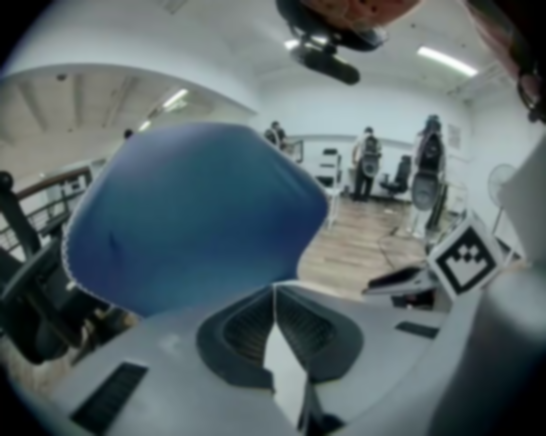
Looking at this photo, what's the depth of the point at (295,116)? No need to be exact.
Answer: 284 cm
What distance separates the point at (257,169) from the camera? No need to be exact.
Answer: 24 cm
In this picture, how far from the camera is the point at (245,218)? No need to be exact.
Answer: 23 cm
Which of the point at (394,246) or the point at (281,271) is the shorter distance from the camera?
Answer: The point at (281,271)
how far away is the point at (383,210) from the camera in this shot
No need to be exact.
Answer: 208 cm
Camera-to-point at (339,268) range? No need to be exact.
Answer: 94 cm
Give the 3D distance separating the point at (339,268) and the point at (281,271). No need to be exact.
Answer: 84 cm
